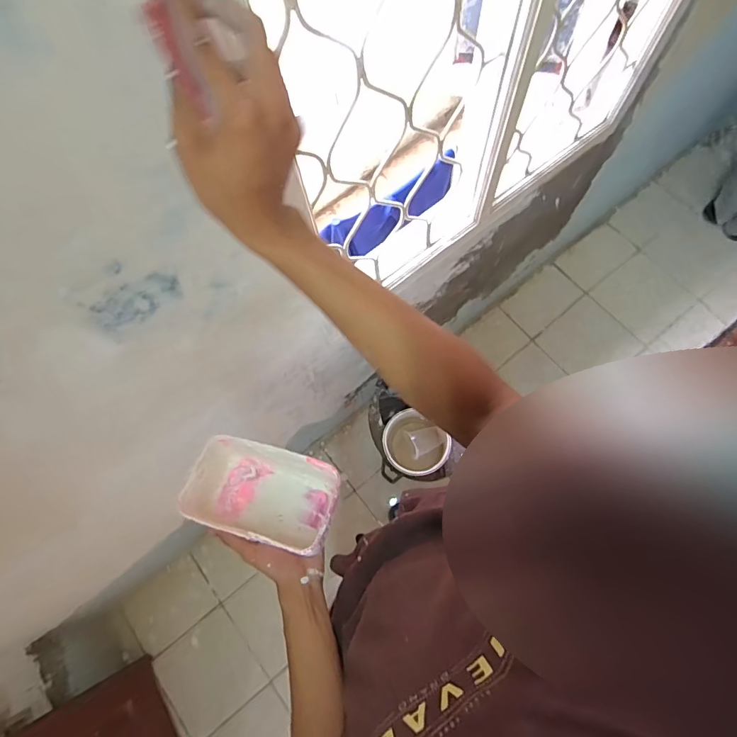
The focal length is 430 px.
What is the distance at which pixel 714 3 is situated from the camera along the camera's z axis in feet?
3.291

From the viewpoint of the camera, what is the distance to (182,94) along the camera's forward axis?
277mm

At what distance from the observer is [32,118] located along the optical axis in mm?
308

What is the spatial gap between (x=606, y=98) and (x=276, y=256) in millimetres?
1065

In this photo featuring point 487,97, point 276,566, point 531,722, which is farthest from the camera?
point 487,97

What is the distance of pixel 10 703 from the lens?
1057mm

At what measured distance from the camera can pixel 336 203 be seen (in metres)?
1.197

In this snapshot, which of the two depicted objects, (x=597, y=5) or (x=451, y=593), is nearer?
(x=451, y=593)

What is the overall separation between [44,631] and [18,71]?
1455 millimetres

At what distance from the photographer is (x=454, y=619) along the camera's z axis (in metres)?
0.356

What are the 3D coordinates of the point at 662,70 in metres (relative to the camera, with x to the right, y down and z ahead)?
(0.663, -0.673, 0.977)

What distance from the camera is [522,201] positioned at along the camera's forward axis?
3.515ft

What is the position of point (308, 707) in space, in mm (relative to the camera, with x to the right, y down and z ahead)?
(-63, 359, 458)

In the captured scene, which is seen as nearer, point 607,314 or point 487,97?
point 487,97

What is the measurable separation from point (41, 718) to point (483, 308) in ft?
5.968

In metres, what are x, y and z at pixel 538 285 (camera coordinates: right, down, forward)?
(0.686, -0.334, 1.749)

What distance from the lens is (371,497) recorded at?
159.4cm

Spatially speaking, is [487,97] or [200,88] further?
[487,97]

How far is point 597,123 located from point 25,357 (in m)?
1.253

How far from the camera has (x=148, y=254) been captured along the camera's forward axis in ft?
1.517

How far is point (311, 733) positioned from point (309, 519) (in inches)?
8.54

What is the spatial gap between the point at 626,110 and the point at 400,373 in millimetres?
1077

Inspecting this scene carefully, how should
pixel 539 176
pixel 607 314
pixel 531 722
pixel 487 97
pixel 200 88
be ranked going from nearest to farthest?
1. pixel 531 722
2. pixel 200 88
3. pixel 487 97
4. pixel 539 176
5. pixel 607 314
